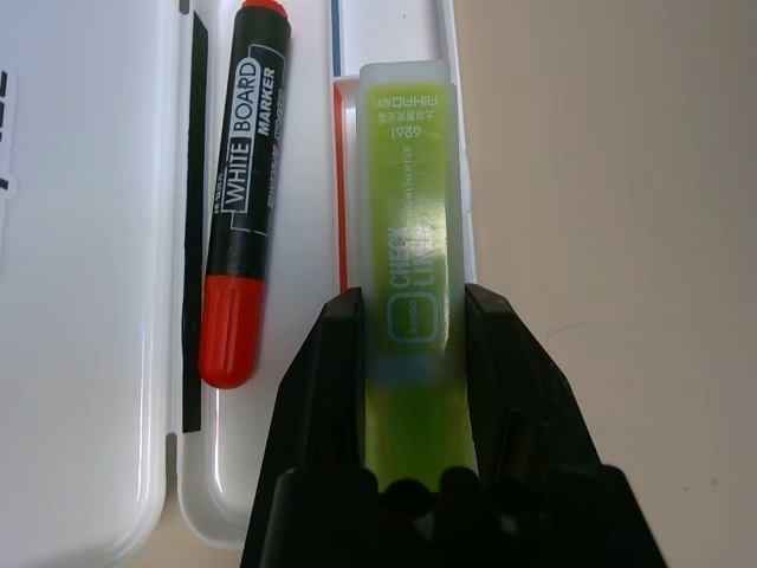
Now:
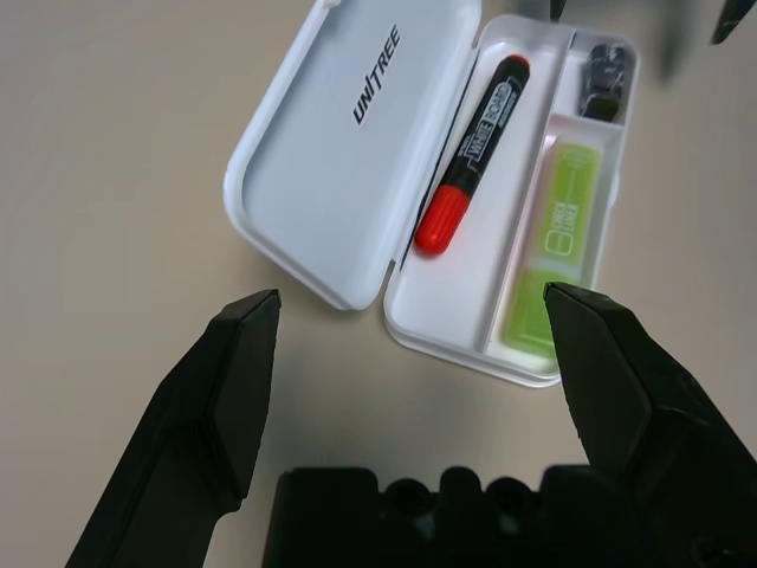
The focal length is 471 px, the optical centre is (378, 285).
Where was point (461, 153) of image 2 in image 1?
[218, 208]
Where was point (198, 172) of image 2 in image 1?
out of view
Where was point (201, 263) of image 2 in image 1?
out of view
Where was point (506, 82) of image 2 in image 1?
[249, 56]
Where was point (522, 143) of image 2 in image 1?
[315, 140]
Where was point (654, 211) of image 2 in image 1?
[540, 175]
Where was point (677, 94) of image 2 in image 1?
out of view
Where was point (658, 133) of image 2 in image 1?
[510, 39]
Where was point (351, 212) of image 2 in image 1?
[47, 421]
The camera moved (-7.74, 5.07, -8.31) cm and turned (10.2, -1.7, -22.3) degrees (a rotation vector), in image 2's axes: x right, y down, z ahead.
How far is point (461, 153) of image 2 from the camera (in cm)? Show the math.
Match in image 1: (218, 208)
Lens distortion: small
Corrected for the turn = (218, 208) rotated by (-10.2, 1.7, 22.3) degrees = (261, 240)
Disparity in x = 261 - 461 = -200 px
Pixels from centre = 261 - 378 = -117 px
Depth = (focal length × move right - pixels from centre × move ahead) / disparity = (471 × (-7.74) - (-117) × (-8.31)) / (-200) = (-3645.54 - 972.27) / (-200) = -4617.81 / (-200) = 23.1 cm
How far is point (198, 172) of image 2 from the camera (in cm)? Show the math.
Match in image 1: out of view, so can't triangulate
Depth ≈ 24.7 cm
